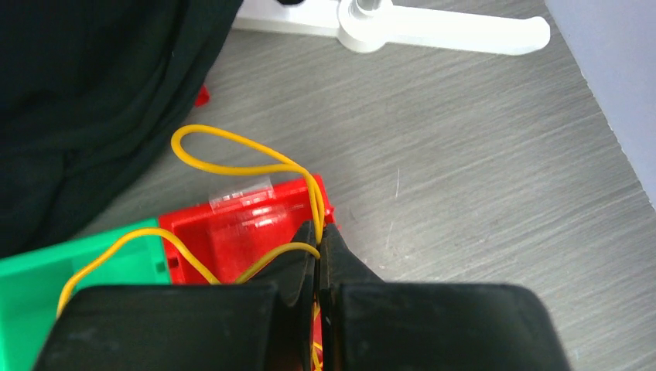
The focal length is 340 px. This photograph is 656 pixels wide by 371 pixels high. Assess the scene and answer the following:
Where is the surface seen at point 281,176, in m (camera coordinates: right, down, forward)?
(-0.041, -0.013, 0.322)

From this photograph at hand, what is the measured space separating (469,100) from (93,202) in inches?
14.57

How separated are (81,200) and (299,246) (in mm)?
268

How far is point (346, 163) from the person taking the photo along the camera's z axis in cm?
32.7

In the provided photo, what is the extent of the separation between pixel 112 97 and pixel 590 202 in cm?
44.2

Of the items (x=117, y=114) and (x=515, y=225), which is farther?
(x=515, y=225)

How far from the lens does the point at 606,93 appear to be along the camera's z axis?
0.354 metres

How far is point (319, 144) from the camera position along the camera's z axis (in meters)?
0.328

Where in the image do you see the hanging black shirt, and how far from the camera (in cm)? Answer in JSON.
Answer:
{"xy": [93, 92], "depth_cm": 23.8}

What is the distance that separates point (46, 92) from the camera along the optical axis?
0.218 metres

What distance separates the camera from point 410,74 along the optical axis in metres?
0.345

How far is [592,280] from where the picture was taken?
32.1 cm

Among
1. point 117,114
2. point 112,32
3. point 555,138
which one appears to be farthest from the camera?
point 555,138

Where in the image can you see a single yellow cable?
(176, 147)

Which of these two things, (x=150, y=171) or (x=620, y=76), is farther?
(x=620, y=76)

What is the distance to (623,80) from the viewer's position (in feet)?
1.122

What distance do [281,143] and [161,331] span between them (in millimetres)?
302

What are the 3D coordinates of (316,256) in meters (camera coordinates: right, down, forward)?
(-0.002, 0.021, 0.103)

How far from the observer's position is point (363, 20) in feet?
1.062
